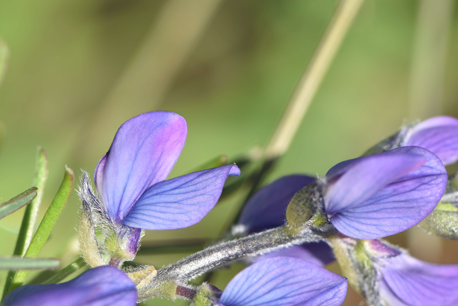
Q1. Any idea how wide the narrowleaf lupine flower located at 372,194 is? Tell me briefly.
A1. I'd put it at 0.7 cm.

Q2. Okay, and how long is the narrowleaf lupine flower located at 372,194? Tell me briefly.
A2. I make the narrowleaf lupine flower located at 372,194 about 1.5 cm.

